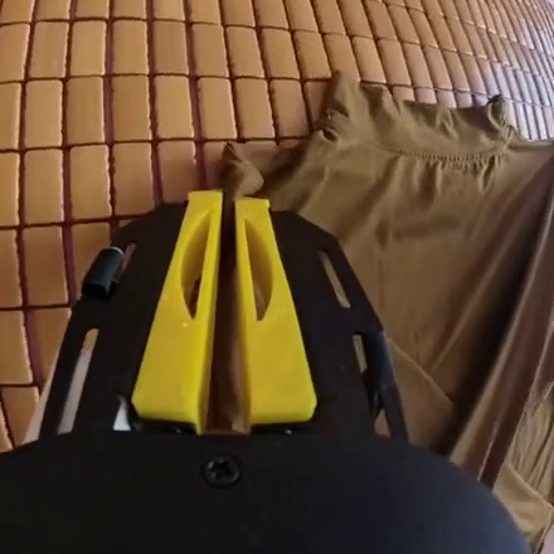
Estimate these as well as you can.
Question: Would you say the point at (111,144) or the point at (443,429) is farther from the camera?
Answer: The point at (443,429).

Question: How far does the camera sit from the point at (427,369)? Use m. A rough figure will do.
Answer: 0.30 meters.

Question: Is the point at (431,248) nearer than 0.7 meters to the camera or not? Answer yes or no.
Answer: Yes.

Question: If I'm looking through this camera, how far away is the point at (334,125)? Use m. A rough figure will do.
Answer: 0.25 meters.

Question: Length of the straight line joining the point at (443,429) and the point at (431,248)? Use m. A rough figure will do.
Answer: 0.17 meters.

Question: Taking 0.6 meters as the threshold, is the point at (272,120) beyond it from the camera? Answer yes or no.
Answer: No.

Question: Say how far the point at (427,369) is from the point at (272,120). Use m. A rough figure will do.
Answer: 0.24 meters.

Question: what depth is the point at (263,127) at
Use m. A rough figure will do.
Answer: 0.23 meters.

